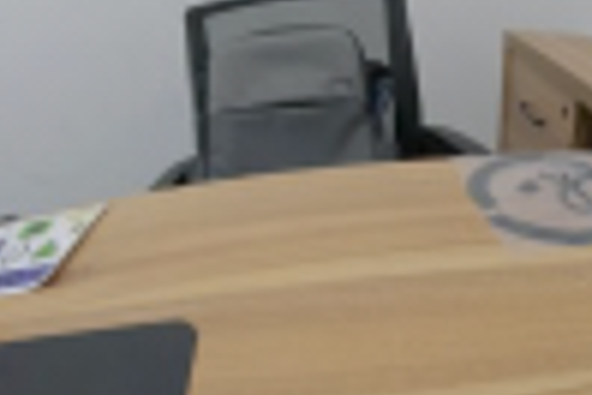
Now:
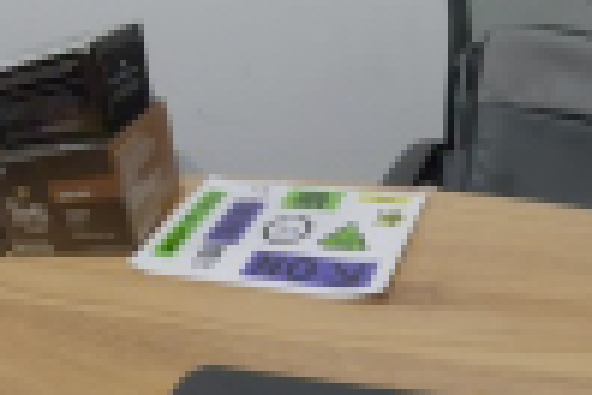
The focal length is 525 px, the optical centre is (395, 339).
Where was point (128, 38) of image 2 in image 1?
out of view
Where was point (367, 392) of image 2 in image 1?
[26, 343]
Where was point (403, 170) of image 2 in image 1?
[158, 189]
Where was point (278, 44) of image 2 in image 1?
[88, 100]
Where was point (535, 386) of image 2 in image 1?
[129, 314]
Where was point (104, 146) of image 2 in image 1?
out of view
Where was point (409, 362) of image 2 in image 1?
[55, 318]
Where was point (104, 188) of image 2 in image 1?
out of view
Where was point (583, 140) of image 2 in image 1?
[304, 122]
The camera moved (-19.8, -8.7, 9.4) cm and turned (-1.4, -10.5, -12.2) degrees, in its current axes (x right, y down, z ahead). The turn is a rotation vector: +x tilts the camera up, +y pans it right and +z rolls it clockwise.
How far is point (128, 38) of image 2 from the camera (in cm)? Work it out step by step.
In image 1: out of view, so can't triangulate
Depth by eye ≈ 29.3 cm
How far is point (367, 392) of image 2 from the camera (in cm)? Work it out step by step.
In image 1: (26, 343)
Lens distortion: too large to triangulate
Depth by eye ≈ 28.0 cm
